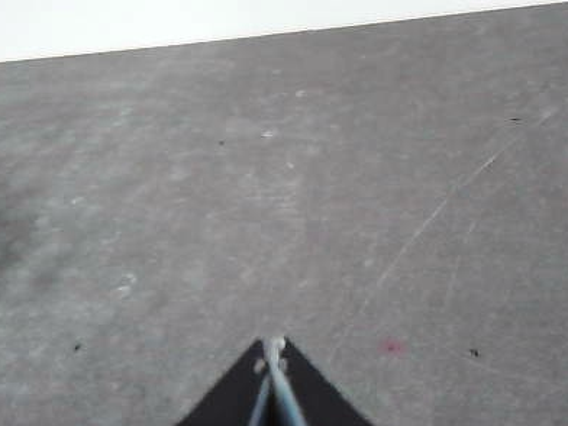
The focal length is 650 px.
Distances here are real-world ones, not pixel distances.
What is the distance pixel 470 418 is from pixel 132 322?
178 millimetres

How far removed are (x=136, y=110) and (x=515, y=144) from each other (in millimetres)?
339

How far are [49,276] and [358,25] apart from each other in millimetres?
491

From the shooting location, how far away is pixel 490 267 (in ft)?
1.119

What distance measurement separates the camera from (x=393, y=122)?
50.9 centimetres

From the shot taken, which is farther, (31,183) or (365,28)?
(365,28)

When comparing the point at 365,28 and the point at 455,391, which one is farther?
the point at 365,28

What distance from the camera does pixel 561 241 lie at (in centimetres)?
35.2

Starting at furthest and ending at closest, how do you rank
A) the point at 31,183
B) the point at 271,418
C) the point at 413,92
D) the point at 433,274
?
the point at 413,92 → the point at 31,183 → the point at 433,274 → the point at 271,418

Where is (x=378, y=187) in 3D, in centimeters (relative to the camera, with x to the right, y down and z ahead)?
(6.2, -1.7, 42.9)

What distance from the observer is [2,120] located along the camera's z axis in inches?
25.09

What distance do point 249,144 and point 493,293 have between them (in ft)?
0.814

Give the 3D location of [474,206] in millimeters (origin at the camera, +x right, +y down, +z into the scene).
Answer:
(113, -4, 392)

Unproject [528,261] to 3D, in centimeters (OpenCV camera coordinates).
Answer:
(12.6, 2.5, 34.1)

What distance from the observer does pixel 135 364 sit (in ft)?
1.040

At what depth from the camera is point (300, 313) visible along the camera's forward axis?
0.332 meters

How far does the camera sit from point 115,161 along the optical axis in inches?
20.53

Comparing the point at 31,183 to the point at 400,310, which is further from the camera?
the point at 31,183

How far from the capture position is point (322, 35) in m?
0.733

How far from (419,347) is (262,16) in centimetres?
55.1

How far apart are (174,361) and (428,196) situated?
0.190m

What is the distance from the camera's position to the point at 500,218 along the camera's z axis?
1.243 ft

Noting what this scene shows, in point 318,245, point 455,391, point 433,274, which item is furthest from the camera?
point 318,245
